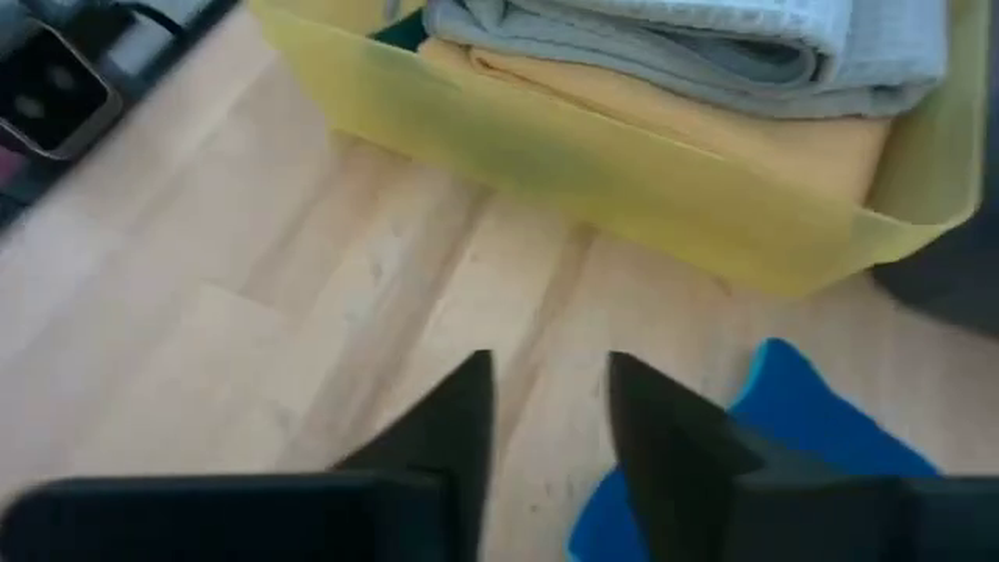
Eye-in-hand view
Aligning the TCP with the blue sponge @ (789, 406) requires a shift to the right.
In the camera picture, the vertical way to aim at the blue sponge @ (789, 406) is down.
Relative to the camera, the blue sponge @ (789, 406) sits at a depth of 7.0 inches.
